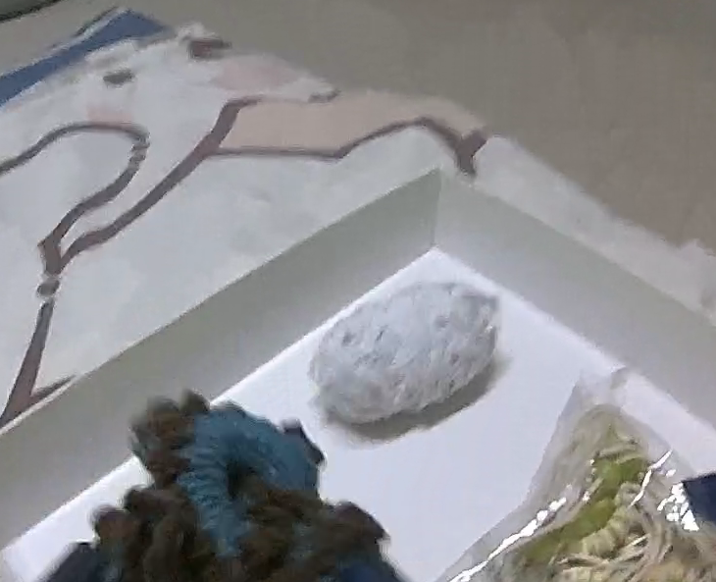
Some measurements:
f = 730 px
Tell me how far into the scene the surface at (413, 101) sits, measured from the camera. Give it in centimetres. A rough figure will do.
46 cm
what depth is the surface at (172, 167) at
Give it in centimetres. A rough figure will do.
43 cm
Measure the straight-line distance from the surface at (527, 99) to the surface at (428, 369). Give it in centimetres. A rough figure will do.
37 cm
